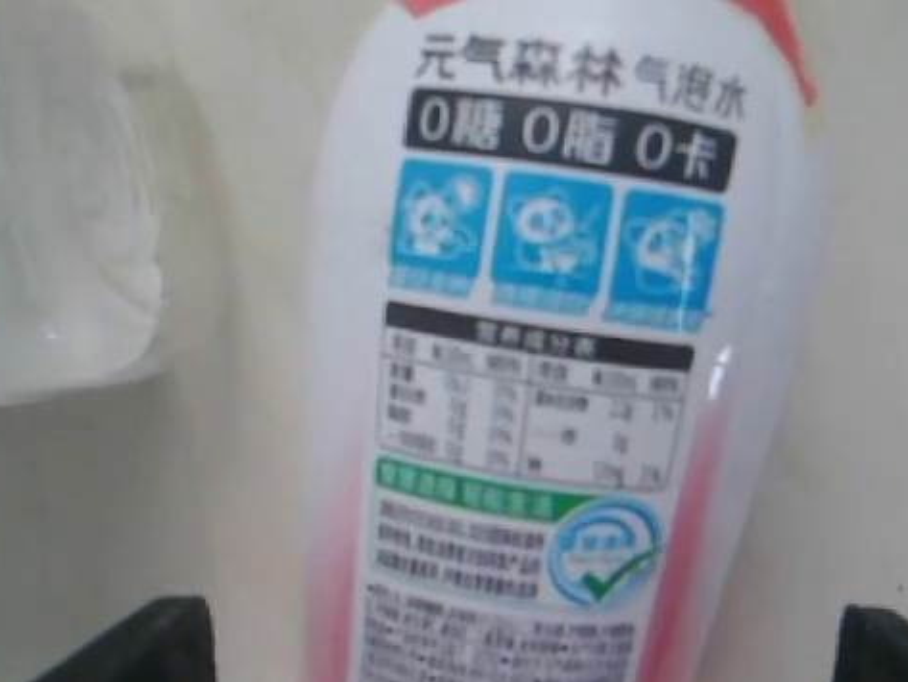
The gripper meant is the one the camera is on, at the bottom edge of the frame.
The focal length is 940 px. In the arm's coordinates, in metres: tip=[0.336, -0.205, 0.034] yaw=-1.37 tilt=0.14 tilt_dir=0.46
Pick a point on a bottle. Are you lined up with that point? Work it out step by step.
Bottle: at (548, 481)
Spot straight below the gripper: (537, 670)
Offset right in the picture ~ 0.001 m
Offset up in the picture ~ 0.027 m
Picture right, in the arm's axes = (cos(yaw), sin(yaw)) = (cos(-1.37), sin(-1.37)) = (0.199, -0.980)
Picture up, in the arm's axes = (-sin(yaw), cos(yaw)) = (0.980, 0.199)
Move = offset right * picture right + offset up * picture up = 0.001 * (0.199, -0.980) + 0.027 * (0.980, 0.199) = (0.027, 0.004) m
New position = tip + move = (0.336, -0.205) + (0.027, 0.004) = (0.363, -0.201) m
Length of the move = sqrt(0.027**2 + 0.004**2) = 0.027 m
Lined up (within 0.02 m)? 0.027 >= 0.02, so no
